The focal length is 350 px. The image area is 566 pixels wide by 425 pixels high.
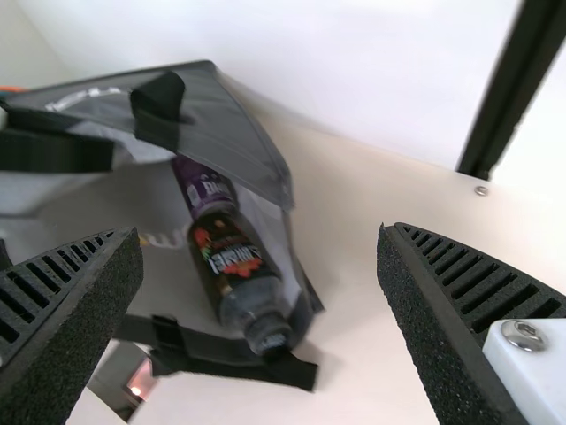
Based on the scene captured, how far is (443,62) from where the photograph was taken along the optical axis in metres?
0.343

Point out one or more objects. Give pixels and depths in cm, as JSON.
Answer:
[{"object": "bottle", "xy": [237, 265], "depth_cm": 34.1}, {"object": "purple can", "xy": [206, 188], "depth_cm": 42.0}]

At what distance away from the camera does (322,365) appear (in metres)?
0.349

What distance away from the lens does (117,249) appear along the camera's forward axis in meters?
0.099

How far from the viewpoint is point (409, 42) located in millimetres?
344

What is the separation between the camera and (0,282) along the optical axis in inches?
3.12

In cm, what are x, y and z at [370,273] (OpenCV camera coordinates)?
(9.8, 6.9, 39.4)

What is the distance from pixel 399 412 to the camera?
0.317 metres

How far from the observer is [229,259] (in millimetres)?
345

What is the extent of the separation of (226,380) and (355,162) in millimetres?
316

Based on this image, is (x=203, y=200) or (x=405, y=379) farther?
(x=203, y=200)

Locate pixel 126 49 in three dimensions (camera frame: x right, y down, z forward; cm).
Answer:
(-27.9, -29.0, 61.4)

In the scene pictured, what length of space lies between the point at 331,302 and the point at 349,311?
2.2cm

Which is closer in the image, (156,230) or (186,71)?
(156,230)

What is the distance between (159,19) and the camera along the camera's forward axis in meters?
0.508

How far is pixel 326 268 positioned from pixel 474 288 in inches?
12.99

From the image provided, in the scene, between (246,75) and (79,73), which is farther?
(79,73)
